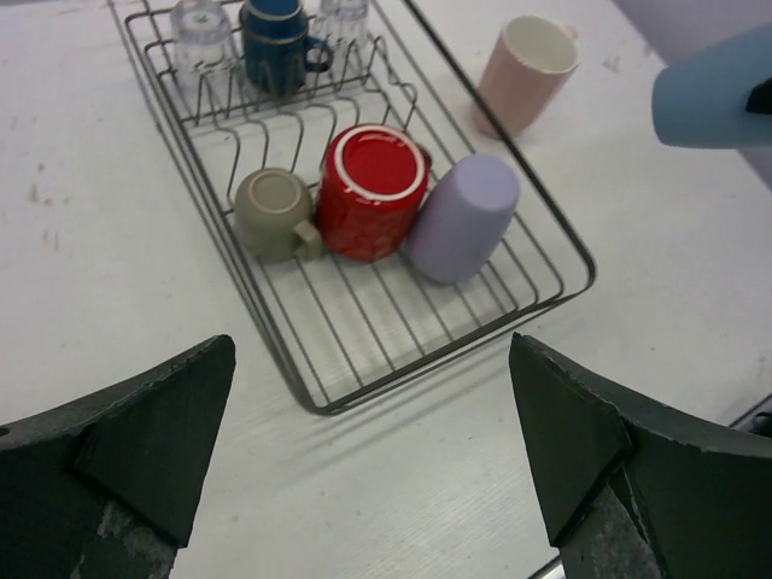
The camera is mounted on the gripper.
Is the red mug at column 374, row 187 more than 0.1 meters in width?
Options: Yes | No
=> No
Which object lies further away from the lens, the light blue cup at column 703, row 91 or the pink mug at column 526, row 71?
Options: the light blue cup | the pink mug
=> the pink mug
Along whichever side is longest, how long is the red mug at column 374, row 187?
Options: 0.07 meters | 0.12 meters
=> 0.12 meters
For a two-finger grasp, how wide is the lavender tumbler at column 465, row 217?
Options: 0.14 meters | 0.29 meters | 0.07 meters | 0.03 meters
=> 0.07 meters
